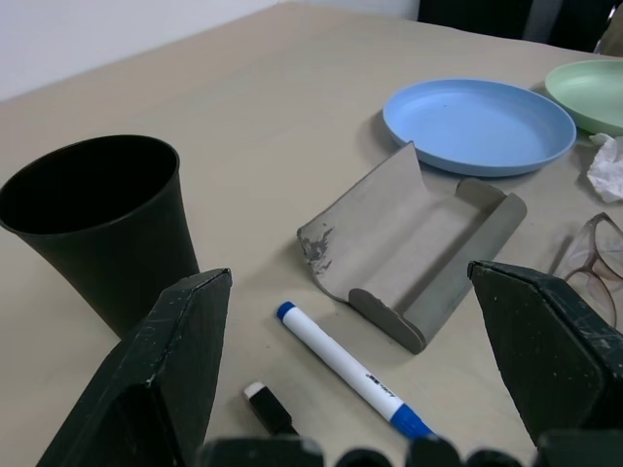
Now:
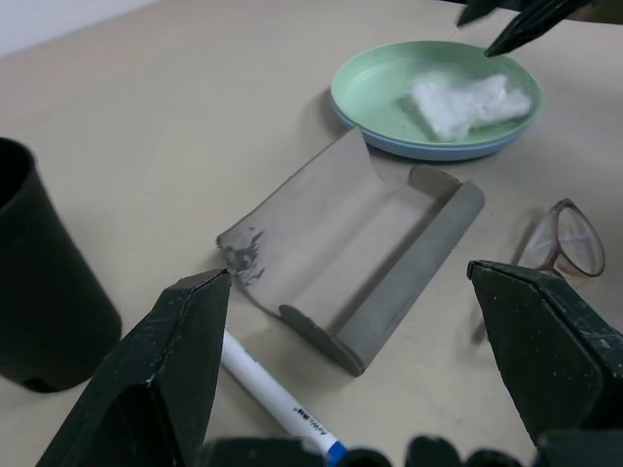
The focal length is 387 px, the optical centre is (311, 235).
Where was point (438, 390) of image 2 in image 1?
[488, 369]
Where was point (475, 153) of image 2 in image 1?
[517, 171]
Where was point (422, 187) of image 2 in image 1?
[468, 198]
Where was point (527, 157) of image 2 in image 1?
[564, 177]
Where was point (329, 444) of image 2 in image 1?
[397, 405]
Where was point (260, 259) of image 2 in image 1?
[328, 252]
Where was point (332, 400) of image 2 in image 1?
[395, 372]
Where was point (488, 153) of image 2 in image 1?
[528, 172]
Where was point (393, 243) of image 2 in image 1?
[444, 246]
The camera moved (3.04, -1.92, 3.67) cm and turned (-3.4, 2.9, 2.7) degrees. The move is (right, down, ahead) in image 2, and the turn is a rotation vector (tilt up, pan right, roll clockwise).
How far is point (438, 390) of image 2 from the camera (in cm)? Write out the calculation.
Same point in image 1: (488, 369)
Lens distortion: small
With the camera's turn undone = (488, 369) rotated by (3.4, -2.9, -2.7) degrees = (467, 334)
Shift in y = 334 - 390 = -56 px
Pixels from centre = 334 - 235 = 99 px
Depth = (focal length · move down - pixels from centre · move ahead) / shift = (387 · (-1.92) - 99 · 3.67) / (-56) = (-743.04 - 363.33) / (-56) = -1106.37 / (-56) = 19.8 cm
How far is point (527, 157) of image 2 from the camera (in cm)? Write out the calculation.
Same point in image 1: (564, 177)
Lens distortion: small
With the camera's turn undone = (564, 177) rotated by (3.4, -2.9, -2.7) degrees = (536, 144)
Shift in y = 144 - 157 = -13 px
Pixels from centre = 144 - 235 = -91 px
Depth = (focal length · move down - pixels from centre · move ahead) / shift = (387 · (-1.92) - (-91) · 3.67) / (-13) = (-743.04 - (-333.97)) / (-13) = -409.07 / (-13) = 31.5 cm
